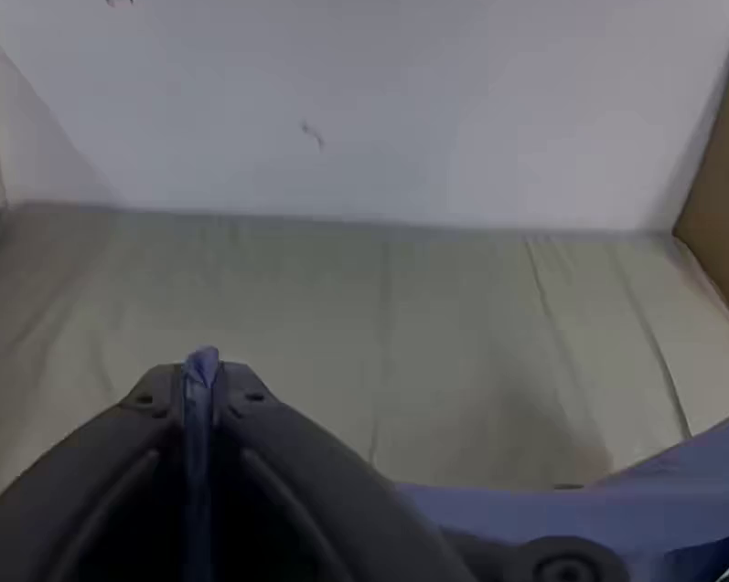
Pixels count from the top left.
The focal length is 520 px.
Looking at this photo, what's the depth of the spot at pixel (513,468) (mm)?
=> around 628 millimeters
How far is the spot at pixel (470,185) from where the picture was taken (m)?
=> around 0.981 meters
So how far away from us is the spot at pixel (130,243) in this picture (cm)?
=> around 79.5 centimeters
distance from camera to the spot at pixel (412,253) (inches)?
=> around 36.5 inches
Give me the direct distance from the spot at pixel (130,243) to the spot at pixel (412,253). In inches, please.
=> around 19.1 inches
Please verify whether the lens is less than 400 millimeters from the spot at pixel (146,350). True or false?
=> false
